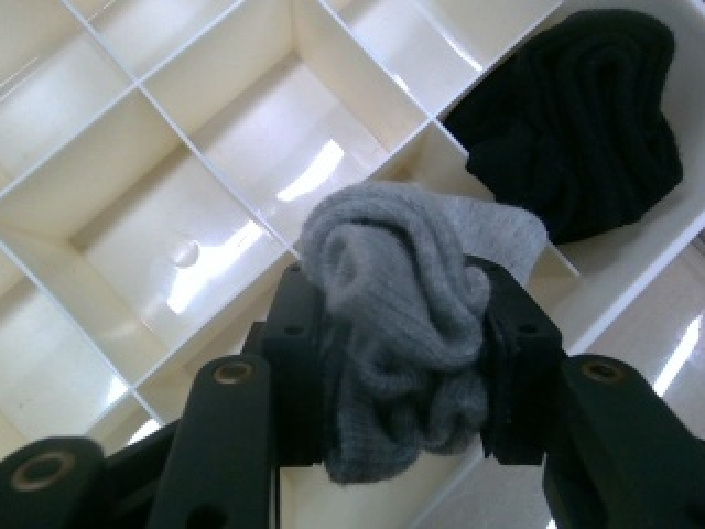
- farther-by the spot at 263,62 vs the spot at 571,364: 0.107m
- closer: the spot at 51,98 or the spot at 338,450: The spot at 338,450
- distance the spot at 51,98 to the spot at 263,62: 0.081m
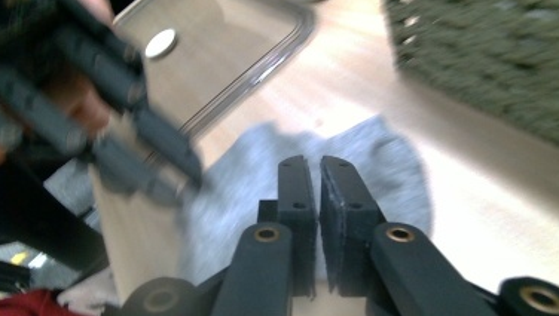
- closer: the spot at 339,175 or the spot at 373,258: The spot at 373,258
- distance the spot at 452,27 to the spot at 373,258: 0.104m
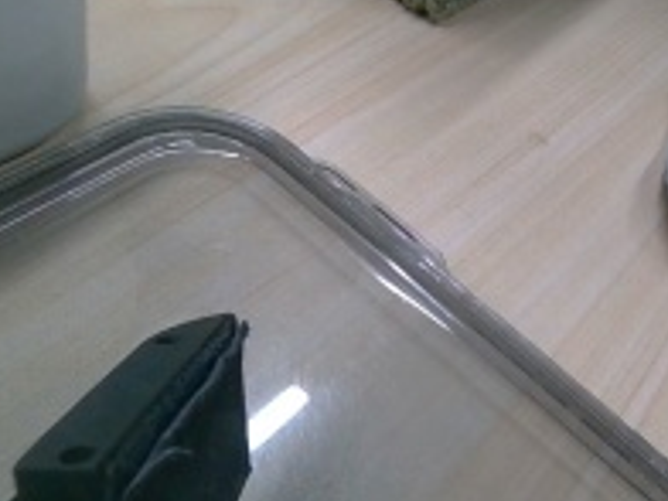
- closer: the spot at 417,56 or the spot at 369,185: The spot at 369,185
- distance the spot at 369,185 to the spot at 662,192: 0.090m
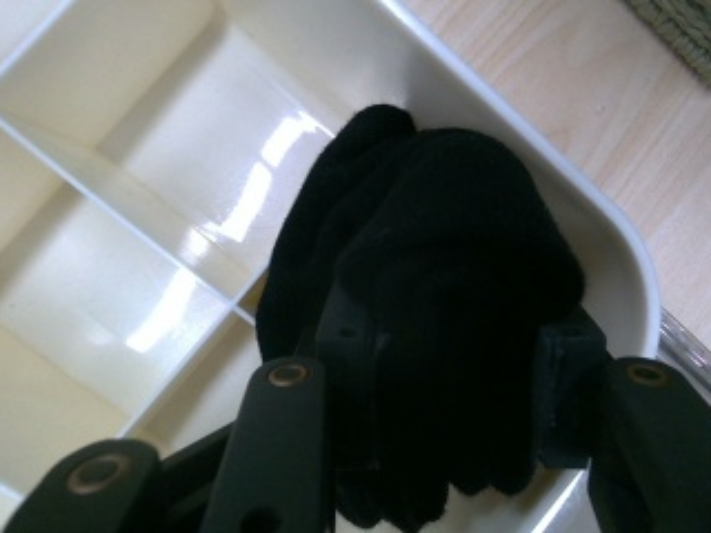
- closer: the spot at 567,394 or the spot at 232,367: The spot at 567,394
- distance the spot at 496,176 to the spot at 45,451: 0.122m
